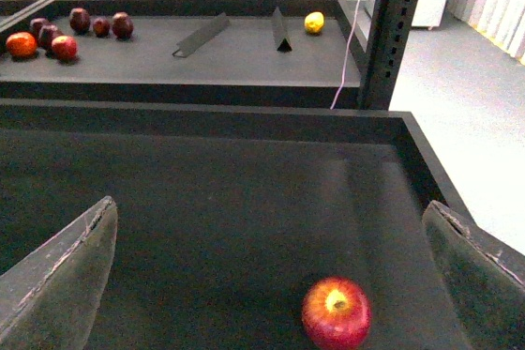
The sideways and vertical offset from the gripper's axis to the apple near [336, 307] is 10 centimeters to the right and 32 centimeters down.
The forward offset of the apple near [336, 307] from the gripper's fingertips along the tool axis is 19 centimeters.
